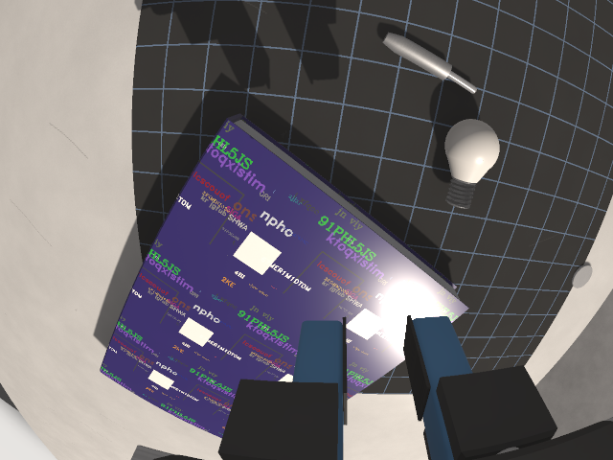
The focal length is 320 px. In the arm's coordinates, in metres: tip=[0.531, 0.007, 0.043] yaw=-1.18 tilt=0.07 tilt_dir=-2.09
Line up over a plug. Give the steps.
Plug: at (424, 59)
Going straight down, the gripper lands at: (359, 245)
Gap right in the picture: about 0.033 m
Gap up in the picture: about 0.088 m
Picture right, in the arm's axes = (cos(yaw), sin(yaw)) = (cos(-1.18), sin(-1.18)) = (0.381, -0.925)
Picture up, in the arm's axes = (-sin(yaw), cos(yaw)) = (0.925, 0.381)
Move = gap right * picture right + gap up * picture up = 0.033 * (0.381, -0.925) + 0.088 * (0.925, 0.381) = (0.094, 0.003) m
Target = tip + move = (0.531, 0.007) + (0.094, 0.003) = (0.625, 0.010) m
Length of the move = sqrt(0.094^2 + 0.003^2) = 0.094 m
Lined up already (within 0.02 m)? 0.094 >= 0.02, so no
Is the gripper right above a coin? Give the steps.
Coin: at (581, 276)
Going straight down, the gripper lands at: (359, 245)
Gap right in the picture: about 0.183 m
Gap up in the picture: about -0.050 m
Picture right, in the arm's axes = (cos(yaw), sin(yaw)) = (cos(-1.18), sin(-1.18)) = (0.381, -0.925)
Picture up, in the arm's axes = (-sin(yaw), cos(yaw)) = (0.925, 0.381)
Move = gap right * picture right + gap up * picture up = 0.183 * (0.381, -0.925) + (-0.050) * (0.925, 0.381) = (0.023, -0.188) m
Target = tip + move = (0.531, 0.007) + (0.023, -0.188) = (0.554, -0.181) m
Length of the move = sqrt(0.023^2 + (-0.188)^2) = 0.189 m
Lined up (within 0.02 m)? 0.189 >= 0.02, so no
